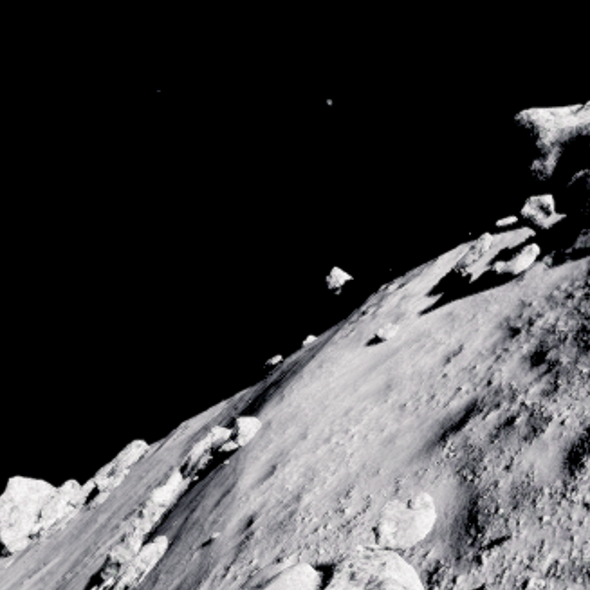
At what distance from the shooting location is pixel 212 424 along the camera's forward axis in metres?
21.5

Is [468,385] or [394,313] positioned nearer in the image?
[468,385]

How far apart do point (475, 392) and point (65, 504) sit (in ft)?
89.9

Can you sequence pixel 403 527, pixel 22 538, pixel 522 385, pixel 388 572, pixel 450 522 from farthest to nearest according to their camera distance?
pixel 22 538
pixel 522 385
pixel 450 522
pixel 403 527
pixel 388 572

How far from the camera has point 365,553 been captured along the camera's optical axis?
12.7 ft

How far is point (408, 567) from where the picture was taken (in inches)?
147

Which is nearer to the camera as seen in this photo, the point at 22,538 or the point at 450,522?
the point at 450,522

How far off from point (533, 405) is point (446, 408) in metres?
1.34

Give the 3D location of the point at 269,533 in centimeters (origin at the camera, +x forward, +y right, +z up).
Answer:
(641, -26, -271)

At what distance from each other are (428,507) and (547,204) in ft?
25.0

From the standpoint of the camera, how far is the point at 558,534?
3.82 meters

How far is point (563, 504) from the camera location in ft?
13.4

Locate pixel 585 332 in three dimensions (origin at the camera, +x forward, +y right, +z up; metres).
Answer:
(6.62, 3.60, -0.46)

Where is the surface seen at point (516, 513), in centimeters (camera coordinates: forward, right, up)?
(437, 184, -182)

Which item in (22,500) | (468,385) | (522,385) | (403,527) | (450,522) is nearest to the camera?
(403,527)

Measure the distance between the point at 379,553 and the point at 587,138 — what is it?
1272 centimetres

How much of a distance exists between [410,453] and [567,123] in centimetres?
1127

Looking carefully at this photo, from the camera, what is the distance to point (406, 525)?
4022mm

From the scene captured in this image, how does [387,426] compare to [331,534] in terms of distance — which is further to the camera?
[387,426]

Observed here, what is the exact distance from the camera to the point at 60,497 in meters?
29.7

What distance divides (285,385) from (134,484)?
38.1 ft

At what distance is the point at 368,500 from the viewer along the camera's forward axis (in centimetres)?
589

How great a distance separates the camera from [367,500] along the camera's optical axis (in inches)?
233
